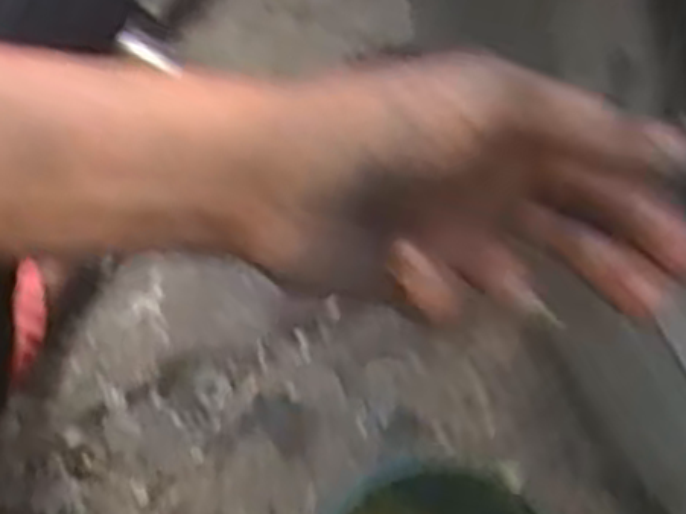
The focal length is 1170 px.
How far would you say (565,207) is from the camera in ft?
1.259

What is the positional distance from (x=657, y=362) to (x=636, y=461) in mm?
63

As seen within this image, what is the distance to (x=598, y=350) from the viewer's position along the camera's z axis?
59.0 cm

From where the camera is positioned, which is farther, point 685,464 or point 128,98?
point 685,464

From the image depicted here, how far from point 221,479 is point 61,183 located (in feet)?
1.392

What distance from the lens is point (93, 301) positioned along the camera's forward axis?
2.528ft

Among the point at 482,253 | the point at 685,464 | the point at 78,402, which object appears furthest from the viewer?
the point at 78,402

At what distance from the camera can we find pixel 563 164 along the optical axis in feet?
1.171

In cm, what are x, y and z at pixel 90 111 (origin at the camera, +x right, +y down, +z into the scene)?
(-7.3, -4.2, 33.4)

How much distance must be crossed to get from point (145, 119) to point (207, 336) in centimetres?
45.8

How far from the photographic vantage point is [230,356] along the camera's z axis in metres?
0.766

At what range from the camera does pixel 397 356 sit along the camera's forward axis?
775mm

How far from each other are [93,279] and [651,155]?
492 millimetres

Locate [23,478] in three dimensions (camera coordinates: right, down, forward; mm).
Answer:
(-199, 139, 716)

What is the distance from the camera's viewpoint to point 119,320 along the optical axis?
774 millimetres

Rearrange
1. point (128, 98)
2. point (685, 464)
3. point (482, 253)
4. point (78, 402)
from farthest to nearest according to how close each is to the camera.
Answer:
point (78, 402) → point (685, 464) → point (482, 253) → point (128, 98)

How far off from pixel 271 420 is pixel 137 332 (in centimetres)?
11.0

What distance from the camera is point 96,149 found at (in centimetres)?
33.6

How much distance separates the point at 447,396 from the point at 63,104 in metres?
0.505

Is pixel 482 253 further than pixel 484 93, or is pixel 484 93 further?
pixel 482 253

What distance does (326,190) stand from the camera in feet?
1.150

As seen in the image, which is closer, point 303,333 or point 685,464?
point 685,464

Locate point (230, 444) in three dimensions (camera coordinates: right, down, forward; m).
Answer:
(-0.072, 0.118, 0.737)
